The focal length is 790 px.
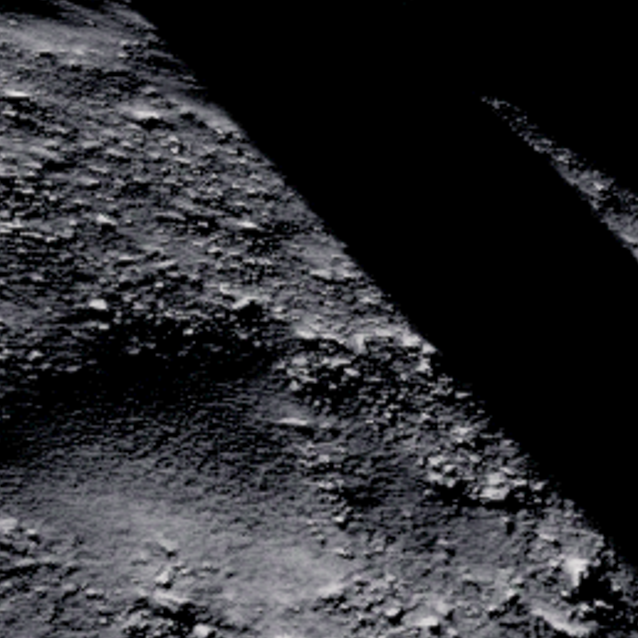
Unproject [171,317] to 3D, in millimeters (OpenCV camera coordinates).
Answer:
(-481, 11, 2608)

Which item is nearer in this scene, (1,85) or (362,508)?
(362,508)

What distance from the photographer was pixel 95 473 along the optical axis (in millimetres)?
1956

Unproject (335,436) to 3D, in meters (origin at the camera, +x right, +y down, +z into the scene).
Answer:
(0.05, 0.38, 2.44)

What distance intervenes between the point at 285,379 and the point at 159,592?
97 cm

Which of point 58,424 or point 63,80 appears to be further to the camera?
point 63,80

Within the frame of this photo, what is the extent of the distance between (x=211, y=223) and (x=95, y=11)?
203 cm

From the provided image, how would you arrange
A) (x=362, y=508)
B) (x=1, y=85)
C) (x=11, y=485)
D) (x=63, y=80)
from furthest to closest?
(x=63, y=80)
(x=1, y=85)
(x=362, y=508)
(x=11, y=485)

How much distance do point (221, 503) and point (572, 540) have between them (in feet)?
3.90

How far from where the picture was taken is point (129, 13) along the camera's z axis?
4774 mm

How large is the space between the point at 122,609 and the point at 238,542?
14.4 inches

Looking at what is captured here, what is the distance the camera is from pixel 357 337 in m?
2.96

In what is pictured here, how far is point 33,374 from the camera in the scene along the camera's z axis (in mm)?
2154

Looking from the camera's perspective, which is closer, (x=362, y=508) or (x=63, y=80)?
(x=362, y=508)

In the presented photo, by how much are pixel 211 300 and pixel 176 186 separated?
0.76m

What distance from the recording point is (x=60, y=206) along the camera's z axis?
9.44ft

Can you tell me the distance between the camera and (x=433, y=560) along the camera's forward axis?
2.16 metres

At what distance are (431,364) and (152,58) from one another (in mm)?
2404

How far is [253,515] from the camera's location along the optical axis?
204cm

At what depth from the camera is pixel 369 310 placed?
3.16 meters

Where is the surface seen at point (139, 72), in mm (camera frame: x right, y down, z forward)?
(-890, -1183, 4137)

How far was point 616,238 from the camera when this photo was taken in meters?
5.14

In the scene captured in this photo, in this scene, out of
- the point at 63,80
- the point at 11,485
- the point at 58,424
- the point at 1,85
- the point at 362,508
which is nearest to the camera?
the point at 11,485
